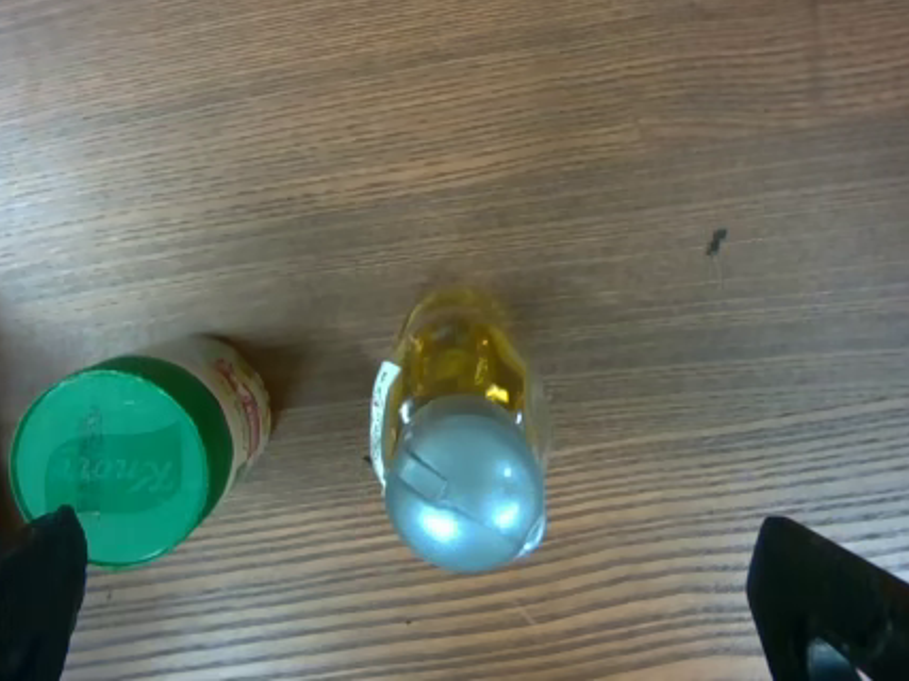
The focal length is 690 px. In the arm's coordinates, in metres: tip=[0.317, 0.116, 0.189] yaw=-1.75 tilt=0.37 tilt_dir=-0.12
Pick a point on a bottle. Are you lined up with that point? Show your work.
Bottle: pixel (458, 405)
Where the gripper would land: (420, 468)
Offset right in the image ≈ 0.007 m
Offset up in the image ≈ 0.010 m
Image right, in the arm's axes = (cos(yaw), sin(yaw)) = (cos(-1.75), sin(-1.75)) = (-0.178, -0.984)
Image up, in the arm's axes = (-sin(yaw), cos(yaw)) = (0.984, -0.178)
Move = offset right * image right + offset up * image up = 0.007 * (-0.178, -0.984) + 0.010 * (0.984, -0.178) = (0.009, -0.009) m
Target = tip + move = (0.317, 0.116) + (0.009, -0.009) = (0.326, 0.107) m
Distance to move = sqrt(0.009^2 + (-0.009)^2) = 0.013 m
Lined up (within 0.02 m)? 0.013 < 0.02, so yes
